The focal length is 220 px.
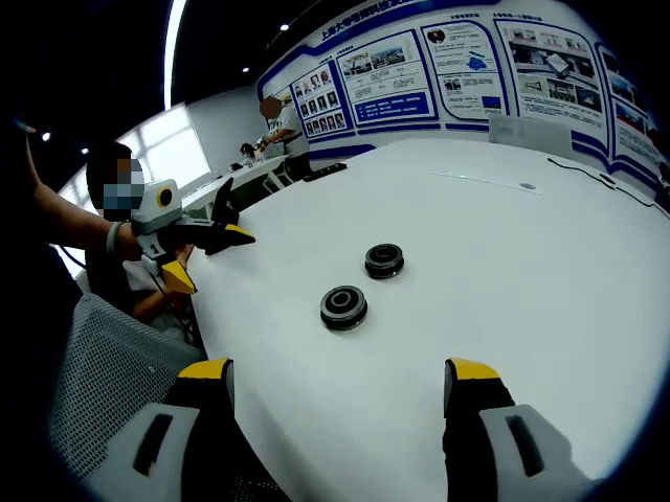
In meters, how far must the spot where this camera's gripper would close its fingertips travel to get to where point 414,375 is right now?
0.058

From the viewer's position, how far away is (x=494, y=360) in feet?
0.409

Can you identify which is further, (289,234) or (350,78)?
(350,78)

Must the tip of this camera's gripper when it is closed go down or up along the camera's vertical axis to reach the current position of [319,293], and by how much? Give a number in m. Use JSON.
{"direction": "up", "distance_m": 0.023}

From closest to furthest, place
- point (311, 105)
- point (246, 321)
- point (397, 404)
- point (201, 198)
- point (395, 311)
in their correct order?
1. point (397, 404)
2. point (395, 311)
3. point (246, 321)
4. point (201, 198)
5. point (311, 105)

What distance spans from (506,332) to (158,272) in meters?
0.354

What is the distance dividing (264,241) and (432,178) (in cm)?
39.0

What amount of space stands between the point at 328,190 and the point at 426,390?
50.3 cm

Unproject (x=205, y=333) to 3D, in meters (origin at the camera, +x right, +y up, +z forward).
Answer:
(-0.166, -0.093, 0.228)

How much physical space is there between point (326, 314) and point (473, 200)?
0.323 m

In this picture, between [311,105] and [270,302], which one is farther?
[311,105]

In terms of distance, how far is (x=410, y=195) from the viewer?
0.398 meters

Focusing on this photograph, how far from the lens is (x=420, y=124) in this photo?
6.493 feet

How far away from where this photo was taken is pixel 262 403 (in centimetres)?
14.5

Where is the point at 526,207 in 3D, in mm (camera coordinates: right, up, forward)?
(318, 87, 271)

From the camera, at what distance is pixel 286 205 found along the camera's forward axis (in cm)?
53.5

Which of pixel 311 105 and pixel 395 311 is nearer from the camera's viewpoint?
pixel 395 311

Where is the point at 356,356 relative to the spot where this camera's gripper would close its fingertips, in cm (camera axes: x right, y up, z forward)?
(1.0, -1.8, 4.2)

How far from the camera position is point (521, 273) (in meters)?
0.177

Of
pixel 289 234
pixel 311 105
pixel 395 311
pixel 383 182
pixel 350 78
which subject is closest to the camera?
pixel 395 311

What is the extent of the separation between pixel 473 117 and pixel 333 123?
2021mm

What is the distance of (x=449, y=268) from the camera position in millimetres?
219

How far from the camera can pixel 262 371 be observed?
0.172 metres

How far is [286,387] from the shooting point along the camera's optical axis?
0.155m

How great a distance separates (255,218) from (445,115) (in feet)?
7.189

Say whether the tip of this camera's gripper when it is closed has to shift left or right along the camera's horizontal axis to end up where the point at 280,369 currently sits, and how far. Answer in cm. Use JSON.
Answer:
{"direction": "left", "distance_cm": 5.6}

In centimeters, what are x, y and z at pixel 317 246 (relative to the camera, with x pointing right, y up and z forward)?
(-3.2, 1.8, 32.5)
